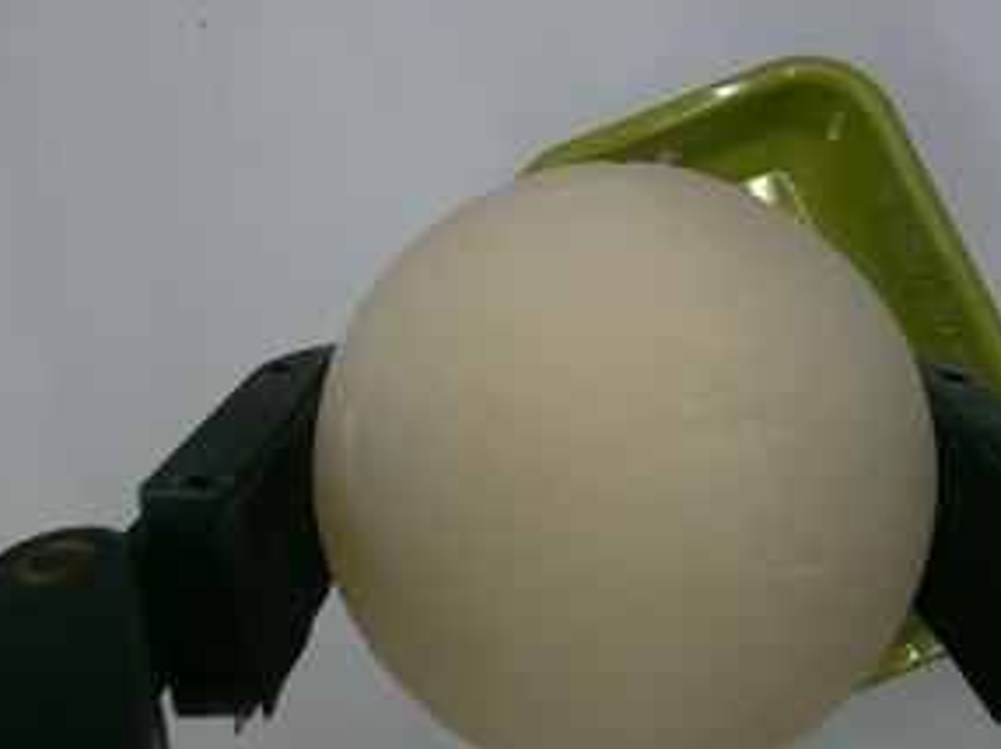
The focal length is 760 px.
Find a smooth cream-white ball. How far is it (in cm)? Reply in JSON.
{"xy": [628, 449], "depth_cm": 6.7}
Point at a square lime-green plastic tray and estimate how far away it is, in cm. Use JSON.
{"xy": [789, 131], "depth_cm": 18.4}
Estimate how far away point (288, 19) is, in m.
0.222
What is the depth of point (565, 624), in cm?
6.5
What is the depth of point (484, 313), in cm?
7.2
